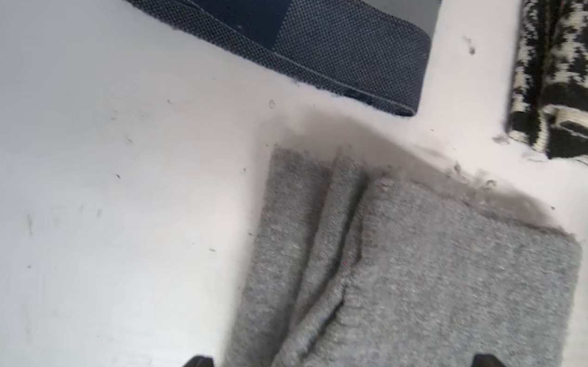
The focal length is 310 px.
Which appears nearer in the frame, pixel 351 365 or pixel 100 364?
pixel 351 365

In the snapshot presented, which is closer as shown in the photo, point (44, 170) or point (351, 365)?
point (351, 365)

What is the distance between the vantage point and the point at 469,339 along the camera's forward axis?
180 millimetres

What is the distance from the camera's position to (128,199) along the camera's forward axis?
0.212 m

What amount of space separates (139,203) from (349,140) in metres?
0.142

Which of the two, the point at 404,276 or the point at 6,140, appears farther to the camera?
the point at 6,140

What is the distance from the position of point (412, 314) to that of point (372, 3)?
19.6 centimetres

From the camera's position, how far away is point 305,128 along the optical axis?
0.227 metres

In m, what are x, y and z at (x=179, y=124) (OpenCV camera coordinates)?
(-0.071, -0.035, 0.219)

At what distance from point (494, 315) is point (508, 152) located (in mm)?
131

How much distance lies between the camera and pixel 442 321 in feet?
0.587

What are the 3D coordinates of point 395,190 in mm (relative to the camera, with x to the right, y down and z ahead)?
(58, 4, 171)

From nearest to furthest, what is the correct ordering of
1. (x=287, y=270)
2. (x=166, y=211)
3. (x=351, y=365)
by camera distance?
(x=351, y=365) < (x=287, y=270) < (x=166, y=211)

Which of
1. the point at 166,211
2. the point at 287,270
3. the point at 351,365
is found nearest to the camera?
the point at 351,365

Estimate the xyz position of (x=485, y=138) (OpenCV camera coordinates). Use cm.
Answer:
(16.1, -3.6, 24.1)

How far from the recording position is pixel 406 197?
17.4cm

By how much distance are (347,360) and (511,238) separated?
0.445 feet

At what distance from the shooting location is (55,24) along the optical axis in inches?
8.54

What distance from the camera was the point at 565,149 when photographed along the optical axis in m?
0.228

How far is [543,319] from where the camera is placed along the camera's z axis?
186 mm

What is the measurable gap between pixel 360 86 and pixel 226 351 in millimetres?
188

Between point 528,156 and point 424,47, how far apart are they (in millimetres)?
133

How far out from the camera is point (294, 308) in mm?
192
